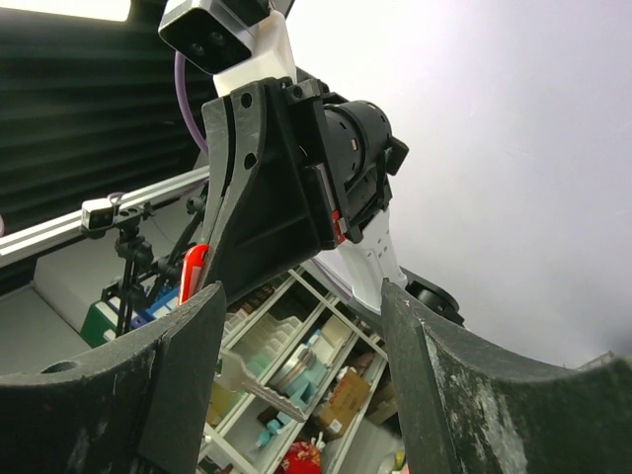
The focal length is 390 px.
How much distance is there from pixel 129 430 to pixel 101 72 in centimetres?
244.9

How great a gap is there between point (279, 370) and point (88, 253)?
5.070 ft

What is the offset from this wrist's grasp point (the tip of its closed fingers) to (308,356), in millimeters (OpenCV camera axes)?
(-59, 735, 2336)

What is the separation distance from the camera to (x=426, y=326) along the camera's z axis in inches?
3.86

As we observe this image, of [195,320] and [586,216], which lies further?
[586,216]

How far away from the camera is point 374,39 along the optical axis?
0.708 meters

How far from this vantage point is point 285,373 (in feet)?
7.962

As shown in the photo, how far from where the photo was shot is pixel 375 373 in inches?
109.15

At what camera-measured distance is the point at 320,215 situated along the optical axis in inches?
8.88

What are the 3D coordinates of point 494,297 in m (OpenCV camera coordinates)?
(0.368, 0.123, 0.808)

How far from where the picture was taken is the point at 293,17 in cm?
76.1

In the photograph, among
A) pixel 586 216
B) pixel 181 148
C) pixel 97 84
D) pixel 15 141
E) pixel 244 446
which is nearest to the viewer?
pixel 586 216

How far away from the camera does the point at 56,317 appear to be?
2.502 m

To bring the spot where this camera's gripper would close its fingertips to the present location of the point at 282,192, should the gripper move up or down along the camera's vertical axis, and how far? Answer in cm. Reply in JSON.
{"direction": "up", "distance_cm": 4.7}

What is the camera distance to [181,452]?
0.101m

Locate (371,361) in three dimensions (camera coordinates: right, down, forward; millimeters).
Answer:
(405, 937, 2956)

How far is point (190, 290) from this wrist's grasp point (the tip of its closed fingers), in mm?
67

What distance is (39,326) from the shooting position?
2423mm

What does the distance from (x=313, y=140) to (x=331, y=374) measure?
2.477m

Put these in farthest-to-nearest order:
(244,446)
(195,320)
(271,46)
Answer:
(244,446) > (271,46) > (195,320)

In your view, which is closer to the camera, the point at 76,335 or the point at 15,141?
the point at 15,141

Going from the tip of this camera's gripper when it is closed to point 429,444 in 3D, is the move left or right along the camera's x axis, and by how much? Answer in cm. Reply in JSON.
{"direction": "right", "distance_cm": 3.2}

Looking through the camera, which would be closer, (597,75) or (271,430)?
(597,75)

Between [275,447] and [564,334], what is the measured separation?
1.829 metres

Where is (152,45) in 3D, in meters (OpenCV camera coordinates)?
(-0.953, -1.108, 2.201)

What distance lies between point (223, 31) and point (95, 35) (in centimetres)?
215.7

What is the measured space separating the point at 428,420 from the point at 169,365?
0.205 feet
